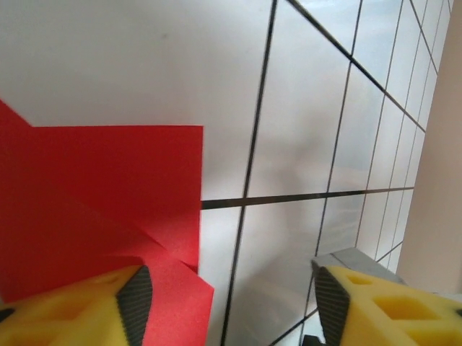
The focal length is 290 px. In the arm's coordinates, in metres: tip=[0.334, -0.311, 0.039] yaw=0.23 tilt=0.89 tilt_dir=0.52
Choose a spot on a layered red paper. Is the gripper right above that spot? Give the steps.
Layered red paper: pixel (98, 200)
Going straight down, the gripper lands at: (180, 252)
Gap right in the picture ~ -0.028 m
Gap up in the picture ~ 0.028 m
Picture right, in the arm's axes = (cos(yaw), sin(yaw)) = (cos(0.23), sin(0.23)) = (0.974, 0.228)
Picture up, in the arm's axes = (-sin(yaw), cos(yaw)) = (-0.228, 0.974)
Move = gap right * picture right + gap up * picture up = -0.028 * (0.974, 0.228) + 0.028 * (-0.228, 0.974) = (-0.034, 0.021) m
New position = tip + move = (0.334, -0.311) + (-0.034, 0.021) = (0.300, -0.290) m
Distance to move = sqrt((-0.034)**2 + 0.021**2) = 0.040 m
Lined up (within 0.02 m)? 0.040 >= 0.02, so no
